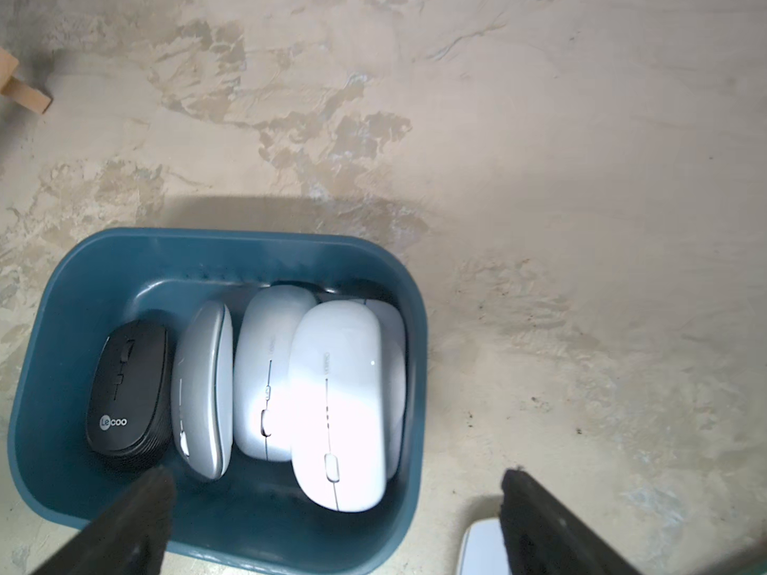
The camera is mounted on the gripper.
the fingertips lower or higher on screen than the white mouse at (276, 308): Lower.
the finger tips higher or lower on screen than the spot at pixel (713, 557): Higher.
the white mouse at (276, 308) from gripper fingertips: 6.4 inches.
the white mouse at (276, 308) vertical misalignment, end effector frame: Down: 1.3 inches.
